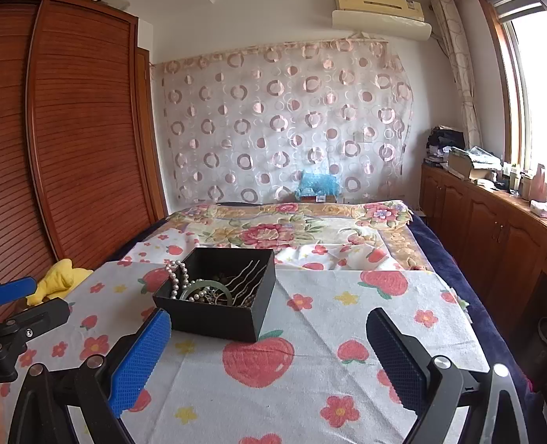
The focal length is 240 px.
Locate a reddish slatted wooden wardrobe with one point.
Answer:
(34,155)

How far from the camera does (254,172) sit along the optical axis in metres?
2.152

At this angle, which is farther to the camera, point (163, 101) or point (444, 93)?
point (163, 101)

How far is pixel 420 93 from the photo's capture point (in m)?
1.653

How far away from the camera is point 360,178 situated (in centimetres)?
202.4

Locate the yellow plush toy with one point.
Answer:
(58, 279)

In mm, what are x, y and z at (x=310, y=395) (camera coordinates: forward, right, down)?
(185, 36, 163)

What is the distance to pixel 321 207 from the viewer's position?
1.421m

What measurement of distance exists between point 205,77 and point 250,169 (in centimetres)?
98.5

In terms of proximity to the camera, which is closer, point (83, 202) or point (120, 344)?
point (120, 344)

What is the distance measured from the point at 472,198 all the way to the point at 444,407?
5.505 feet

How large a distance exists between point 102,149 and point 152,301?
3.304 ft

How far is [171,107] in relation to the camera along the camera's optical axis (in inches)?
78.77

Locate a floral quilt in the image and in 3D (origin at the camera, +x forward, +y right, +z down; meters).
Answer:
(289, 226), at (1.271, 0.084, 0.021)

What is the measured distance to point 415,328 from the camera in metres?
0.242

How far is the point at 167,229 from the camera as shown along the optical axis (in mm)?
1201

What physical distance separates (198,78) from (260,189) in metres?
1.228

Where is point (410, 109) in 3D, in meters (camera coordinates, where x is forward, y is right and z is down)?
(1.716, 1.192, -1.014)

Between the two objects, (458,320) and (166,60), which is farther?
(166,60)

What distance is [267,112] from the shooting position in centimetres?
194.8
